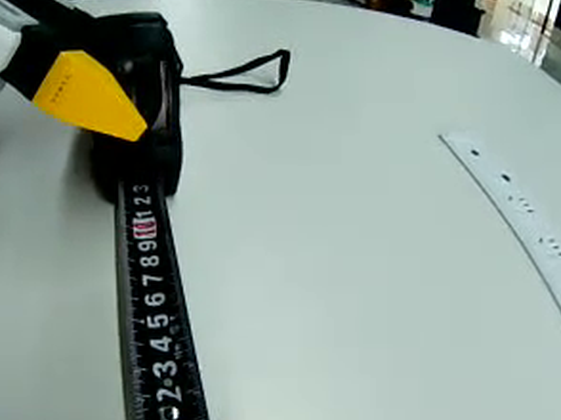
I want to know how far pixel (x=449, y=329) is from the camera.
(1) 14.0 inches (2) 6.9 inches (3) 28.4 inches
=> 2
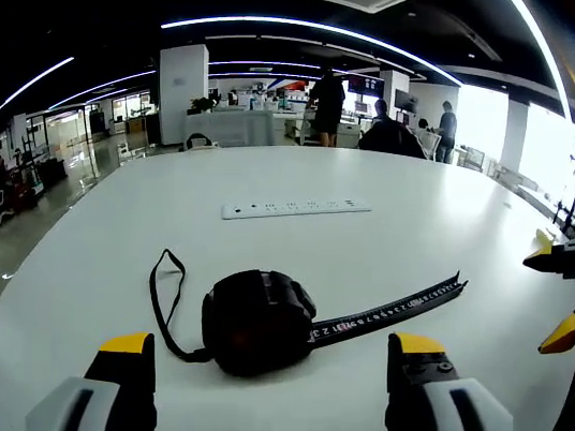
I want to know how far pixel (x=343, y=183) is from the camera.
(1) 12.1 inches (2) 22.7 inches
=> 2
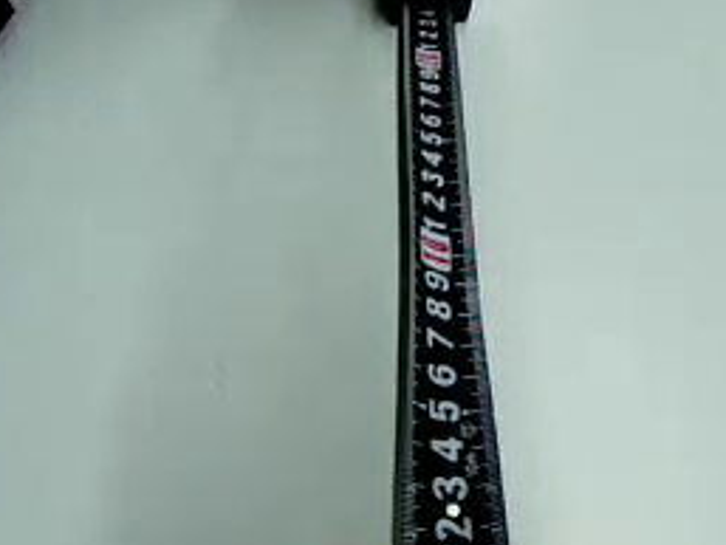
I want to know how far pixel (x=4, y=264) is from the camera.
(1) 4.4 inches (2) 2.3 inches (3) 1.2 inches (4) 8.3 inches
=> 4
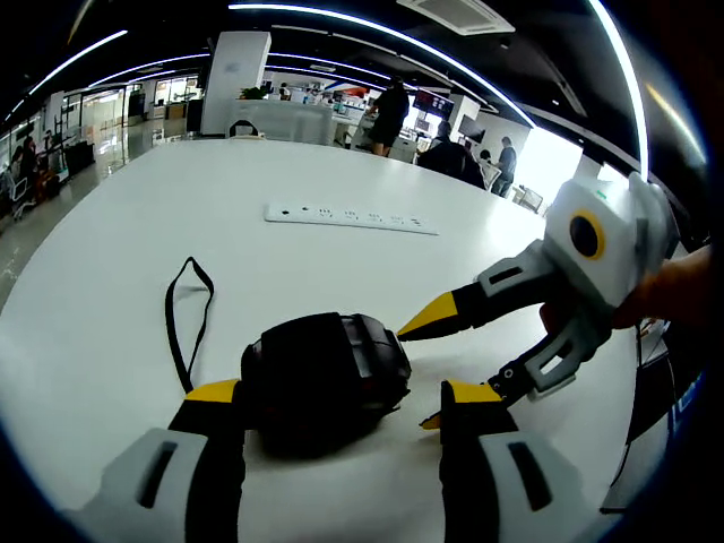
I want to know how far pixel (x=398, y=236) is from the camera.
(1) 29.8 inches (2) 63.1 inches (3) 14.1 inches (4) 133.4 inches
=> 3
